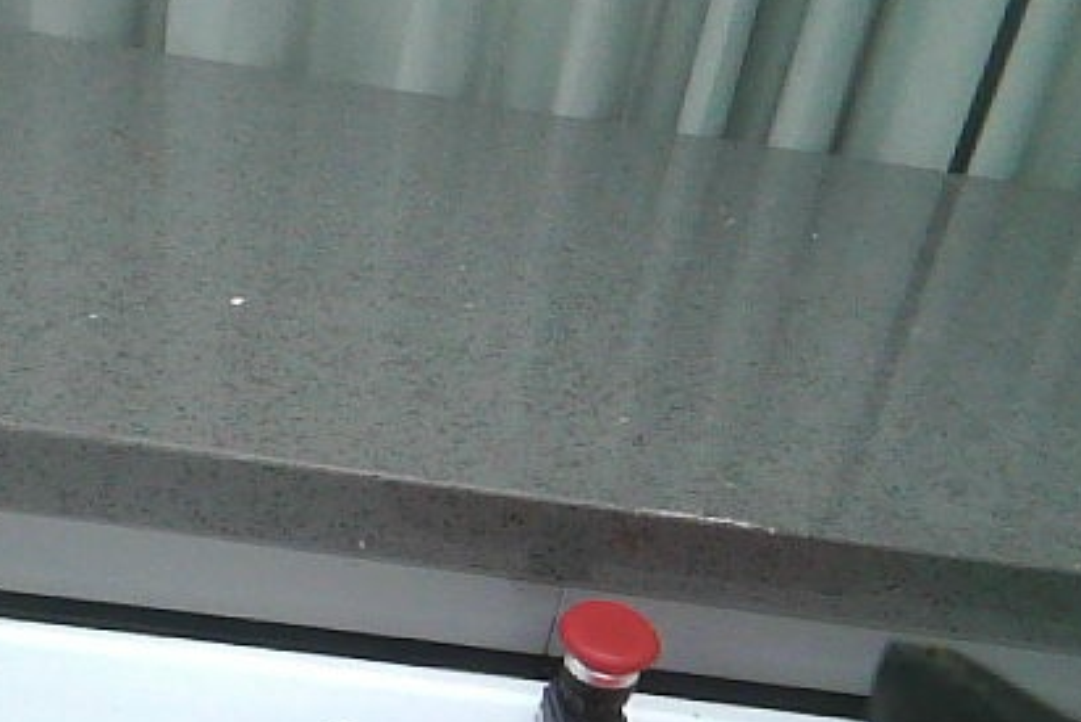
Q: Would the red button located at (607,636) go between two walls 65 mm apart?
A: yes
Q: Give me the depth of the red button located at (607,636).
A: The red button located at (607,636) sits about 485 mm away.
